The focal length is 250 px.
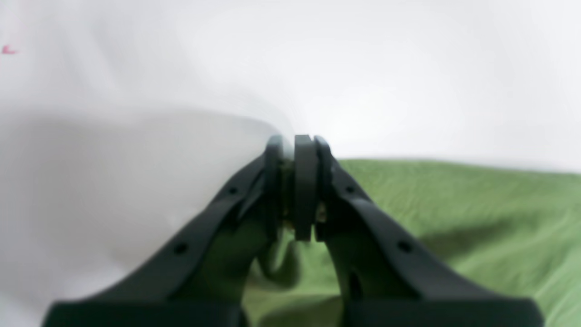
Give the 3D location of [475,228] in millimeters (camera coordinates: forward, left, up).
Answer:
(160, -118, -41)

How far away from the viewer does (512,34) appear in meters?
0.171

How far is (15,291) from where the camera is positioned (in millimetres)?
117

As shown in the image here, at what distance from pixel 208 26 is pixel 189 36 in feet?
0.038

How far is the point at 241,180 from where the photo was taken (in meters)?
0.092

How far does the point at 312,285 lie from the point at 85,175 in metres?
0.129

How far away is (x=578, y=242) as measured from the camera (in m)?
0.177

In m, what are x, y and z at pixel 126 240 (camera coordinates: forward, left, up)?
(0.126, 0.087, -0.038)

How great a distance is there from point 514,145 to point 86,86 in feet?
0.864

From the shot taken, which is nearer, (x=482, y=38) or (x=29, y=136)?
(x=29, y=136)

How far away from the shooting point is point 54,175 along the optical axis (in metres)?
0.120

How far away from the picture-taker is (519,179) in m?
0.170

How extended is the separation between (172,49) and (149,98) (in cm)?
2.8

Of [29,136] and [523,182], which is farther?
[523,182]

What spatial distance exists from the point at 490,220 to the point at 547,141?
7.8 cm

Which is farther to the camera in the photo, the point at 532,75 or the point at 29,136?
the point at 532,75

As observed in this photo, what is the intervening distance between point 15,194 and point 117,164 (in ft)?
0.158

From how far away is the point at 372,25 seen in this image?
0.150 m

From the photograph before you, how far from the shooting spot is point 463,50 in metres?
0.163

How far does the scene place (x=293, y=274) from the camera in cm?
13.0

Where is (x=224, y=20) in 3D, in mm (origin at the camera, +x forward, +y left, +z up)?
(134, 39, 79)
